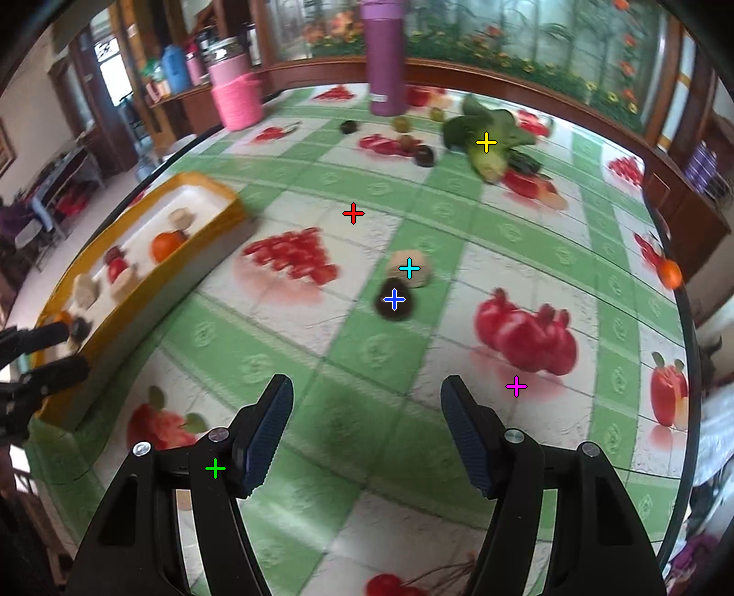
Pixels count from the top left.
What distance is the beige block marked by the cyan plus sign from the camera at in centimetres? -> 18.3
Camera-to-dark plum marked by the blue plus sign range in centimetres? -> 17.6
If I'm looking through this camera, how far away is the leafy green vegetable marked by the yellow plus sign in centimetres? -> 25.4
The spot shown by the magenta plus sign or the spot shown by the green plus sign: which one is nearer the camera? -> spot shown by the green plus sign
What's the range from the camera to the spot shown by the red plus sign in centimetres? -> 24.7
